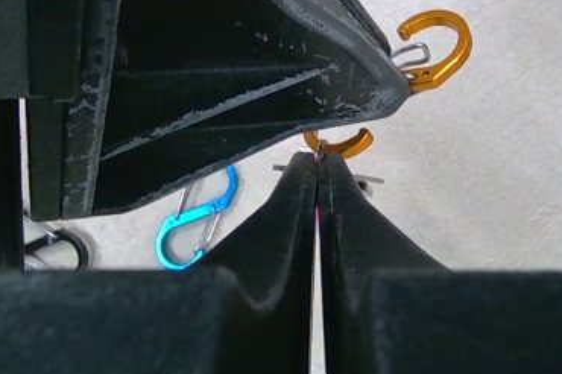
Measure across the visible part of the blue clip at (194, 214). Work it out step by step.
Actual size ≈ 1.9 cm
Opposite edges: (179, 206), (216, 226)
Apparent size = √((216 - 179)² + (226 - 206)²) = 42 px
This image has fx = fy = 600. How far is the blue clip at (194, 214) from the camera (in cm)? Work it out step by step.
Distance from the camera = focal length × actual size / apparent size = 600 × 1.9 / 42 = 27.1 cm
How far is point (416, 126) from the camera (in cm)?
25.2
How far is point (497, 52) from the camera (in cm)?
25.3
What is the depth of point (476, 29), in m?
0.26
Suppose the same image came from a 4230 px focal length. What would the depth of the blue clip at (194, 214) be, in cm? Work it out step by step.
Distance from the camera = focal length × actual size / apparent size = 4230 × 1.9 / 42 = 191.4 cm
